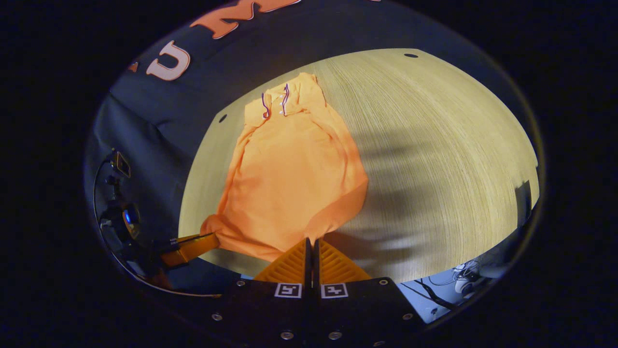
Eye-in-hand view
**I'd like the distance from the camera to the spot at pixel <254, 284>. Report lengths in m.**
0.062 meters.

**I'd like the distance from the camera to the spot at pixel <321, 84>. Report lengths in m.**
0.339 meters.

**I'd like the distance from the camera to the spot at pixel <226, 100>. Report lengths in m.**
0.610 meters.

